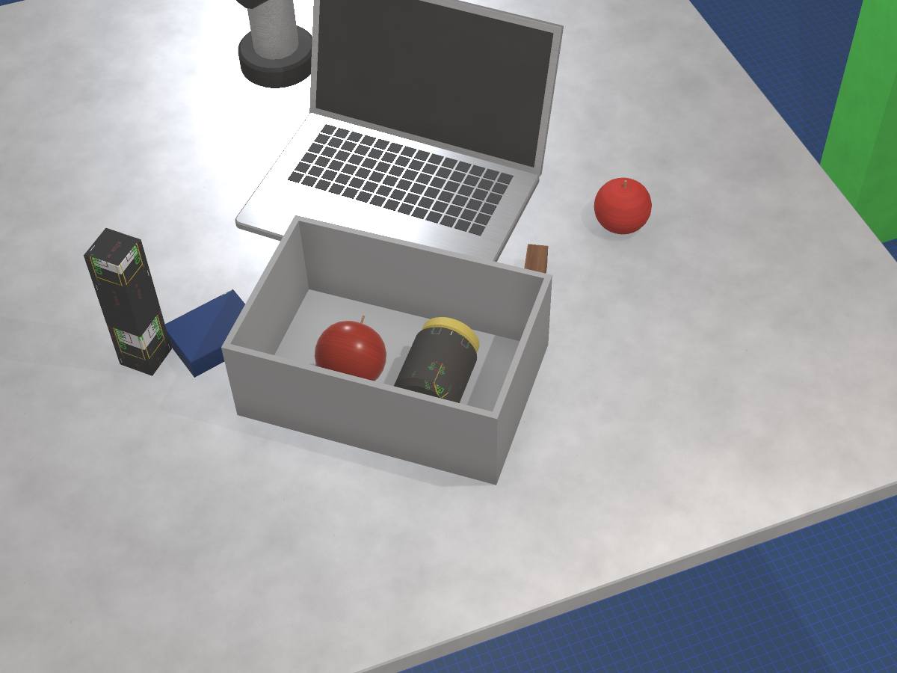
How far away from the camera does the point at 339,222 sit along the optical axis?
5.503 feet

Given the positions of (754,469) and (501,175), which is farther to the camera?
(501,175)

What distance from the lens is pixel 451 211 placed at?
168.4 centimetres

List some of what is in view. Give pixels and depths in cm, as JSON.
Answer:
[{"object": "box", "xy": [204, 332], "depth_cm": 155.1}, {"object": "laptop", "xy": [417, 125], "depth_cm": 175.2}]

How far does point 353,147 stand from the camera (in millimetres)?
1759

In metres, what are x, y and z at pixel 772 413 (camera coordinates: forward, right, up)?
(1.498, 0.356, -0.084)

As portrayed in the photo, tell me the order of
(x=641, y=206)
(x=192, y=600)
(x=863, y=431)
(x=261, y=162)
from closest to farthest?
(x=192, y=600), (x=863, y=431), (x=641, y=206), (x=261, y=162)

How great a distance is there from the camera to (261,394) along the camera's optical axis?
1.462 meters

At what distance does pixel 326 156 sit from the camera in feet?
5.746

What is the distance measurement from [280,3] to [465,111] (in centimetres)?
28.9

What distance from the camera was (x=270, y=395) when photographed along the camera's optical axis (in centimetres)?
145.8

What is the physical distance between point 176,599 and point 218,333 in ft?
1.060

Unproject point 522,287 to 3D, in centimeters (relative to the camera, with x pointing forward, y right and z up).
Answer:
(149.2, 8.1, 5.4)

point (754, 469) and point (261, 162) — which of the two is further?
point (261, 162)

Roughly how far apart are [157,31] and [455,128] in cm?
49.9

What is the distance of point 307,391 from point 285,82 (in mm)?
583

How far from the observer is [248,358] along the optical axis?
1.417 meters

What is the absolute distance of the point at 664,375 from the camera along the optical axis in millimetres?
1534
